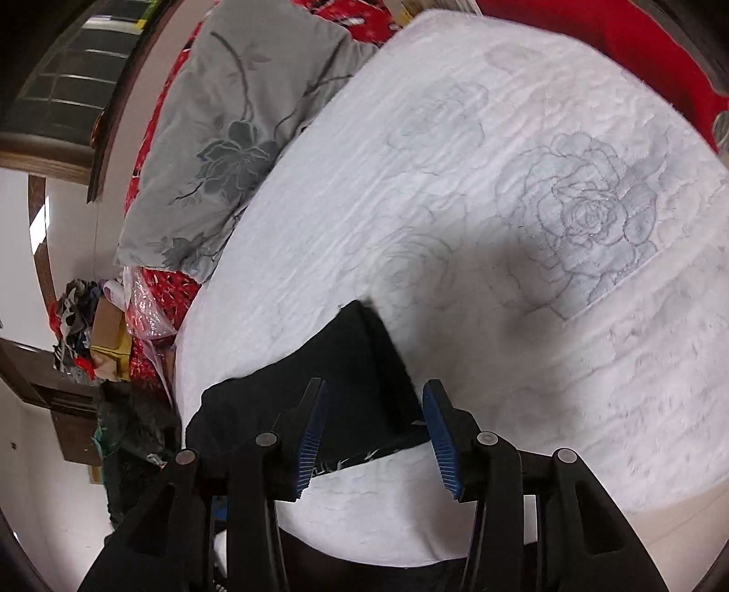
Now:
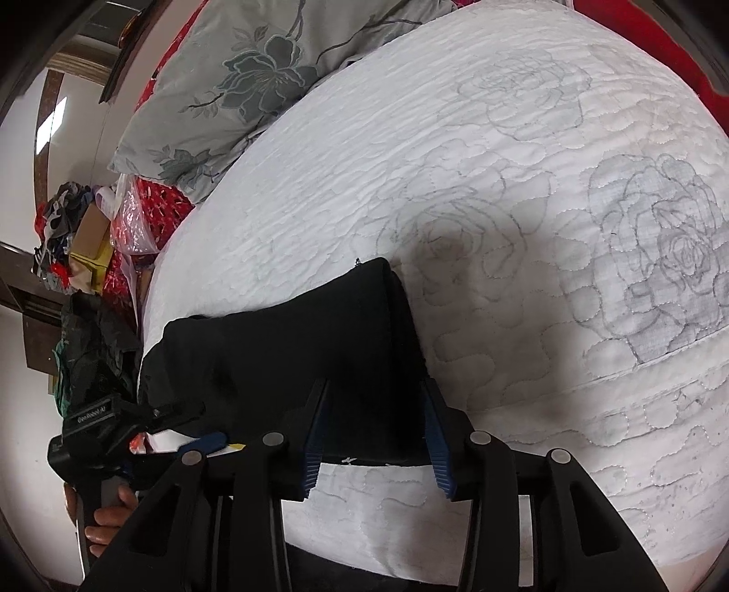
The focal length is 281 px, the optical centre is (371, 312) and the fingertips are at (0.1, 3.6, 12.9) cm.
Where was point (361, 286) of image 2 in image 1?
[346, 324]
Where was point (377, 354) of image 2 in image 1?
[371, 371]
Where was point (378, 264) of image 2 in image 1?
[354, 305]
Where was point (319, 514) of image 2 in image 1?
[360, 513]
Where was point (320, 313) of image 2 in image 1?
[325, 352]
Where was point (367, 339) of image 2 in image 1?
[361, 362]
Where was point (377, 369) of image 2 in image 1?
[372, 382]
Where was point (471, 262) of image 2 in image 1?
[421, 284]
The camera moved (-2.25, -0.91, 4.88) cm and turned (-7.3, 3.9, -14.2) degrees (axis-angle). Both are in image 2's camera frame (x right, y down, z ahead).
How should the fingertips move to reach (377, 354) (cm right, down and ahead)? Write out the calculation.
Match in image 1: (371, 371)
Lens distortion: small
With the camera's turn undone = (371, 371) rotated by (7.3, -3.9, 14.2) degrees = (342, 331)
Parallax in x = 342 - 377 = -35 px
Pixels from centre = 342 - 371 = -29 px
Depth = (focal length * move right - pixels from centre * move ahead) / parallax = (281 * (-2.25) - (-29) * 4.88) / (-35) = (-632.25 - (-141.52)) / (-35) = -490.73 / (-35) = 14.0 cm
Right of the camera = (x - centre x) * depth / focal length = (377 - 371) * 14.0 / 281 = 0.3 cm
Down from the camera = (y - centre y) * depth / focal length = (354 - 312) * 14.0 / 281 = 2.1 cm
Offset = (right, down, depth) - fingertips = (0.3, 2.1, 14.0) - (0.1, 3.6, 12.9) = (0.2, -1.5, 1.1) cm
Between the fingers? maybe
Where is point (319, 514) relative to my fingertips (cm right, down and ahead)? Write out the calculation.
Match in image 1: (360, 513)
Lens distortion: large, but it mostly cancels out here
With the camera's turn undone = (360, 513) rotated by (7.3, -3.9, 14.2) degrees = (301, 455)
Parallax in y = 455 - 514 = -59 px
Pixels from centre = 455 - 312 = 143 px
Depth = (focal length * move down - pixels from centre * move ahead) / parallax = (281 * (-0.91) - 143 * 4.88) / (-59) = (-255.71 - 697.84) / (-59) = -953.55 / (-59) = 16.2 cm
Right of the camera ~ -3.7 cm
Down from the camera ~ 14.6 cm
Offset = (right, down, depth) - fingertips = (-3.7, 14.6, 16.2) - (0.1, 3.6, 12.9) = (-3.8, 11.0, 3.3) cm
Between the fingers? no
